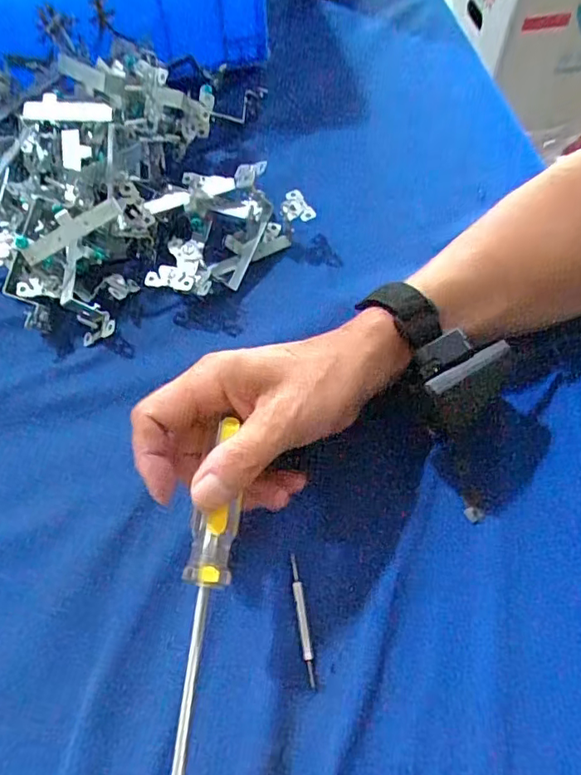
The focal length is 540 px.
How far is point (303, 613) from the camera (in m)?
0.30
